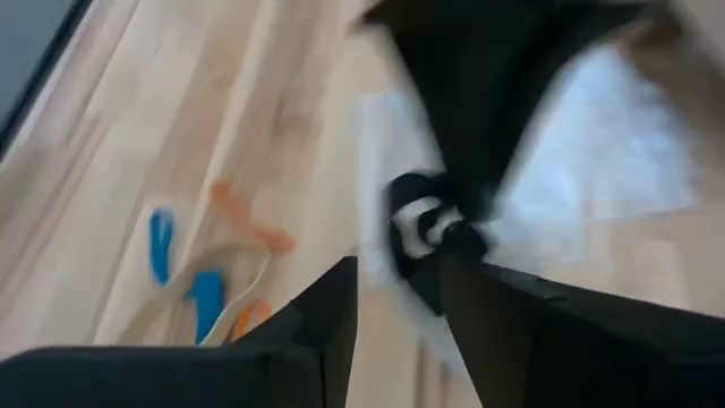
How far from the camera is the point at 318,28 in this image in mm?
355

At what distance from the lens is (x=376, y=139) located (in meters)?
0.302

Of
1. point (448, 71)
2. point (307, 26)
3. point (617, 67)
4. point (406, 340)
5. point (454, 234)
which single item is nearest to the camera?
point (448, 71)

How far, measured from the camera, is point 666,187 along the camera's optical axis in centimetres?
27.1

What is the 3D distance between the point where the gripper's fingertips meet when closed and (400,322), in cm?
15.0

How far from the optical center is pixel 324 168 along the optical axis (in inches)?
11.62

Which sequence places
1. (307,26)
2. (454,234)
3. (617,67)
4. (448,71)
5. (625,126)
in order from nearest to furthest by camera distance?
(448,71) < (454,234) < (625,126) < (617,67) < (307,26)

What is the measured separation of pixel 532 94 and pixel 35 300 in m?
0.344

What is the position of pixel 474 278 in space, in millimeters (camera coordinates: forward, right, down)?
(88, 26, 17)

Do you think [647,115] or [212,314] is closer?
[212,314]

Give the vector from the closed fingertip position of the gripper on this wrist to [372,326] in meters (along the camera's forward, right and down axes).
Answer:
(0.137, -0.006, 0.063)

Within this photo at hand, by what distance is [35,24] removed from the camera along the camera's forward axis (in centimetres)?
37.6

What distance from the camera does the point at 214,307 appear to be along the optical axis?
0.245 m

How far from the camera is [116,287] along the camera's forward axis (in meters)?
0.265

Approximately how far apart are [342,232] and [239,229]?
7.9cm

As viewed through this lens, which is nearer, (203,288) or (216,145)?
(203,288)

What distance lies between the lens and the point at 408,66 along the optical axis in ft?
0.379

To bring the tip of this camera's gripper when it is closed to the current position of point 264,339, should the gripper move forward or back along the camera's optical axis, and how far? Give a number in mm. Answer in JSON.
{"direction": "back", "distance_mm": 51}

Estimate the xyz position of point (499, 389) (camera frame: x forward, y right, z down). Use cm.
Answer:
(7.2, 2.7, 3.6)

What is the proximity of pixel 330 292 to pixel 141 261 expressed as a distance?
253mm

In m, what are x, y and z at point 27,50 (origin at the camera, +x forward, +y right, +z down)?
(0.361, -0.335, -0.155)

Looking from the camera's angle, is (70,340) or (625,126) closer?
(70,340)

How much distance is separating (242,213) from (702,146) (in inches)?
14.32

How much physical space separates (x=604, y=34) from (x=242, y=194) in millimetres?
253

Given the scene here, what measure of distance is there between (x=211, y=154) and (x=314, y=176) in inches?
3.59

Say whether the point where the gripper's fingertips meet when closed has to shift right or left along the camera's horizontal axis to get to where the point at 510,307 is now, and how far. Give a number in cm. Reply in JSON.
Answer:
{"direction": "right", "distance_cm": 1.9}

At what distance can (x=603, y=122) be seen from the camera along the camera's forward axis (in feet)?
0.962
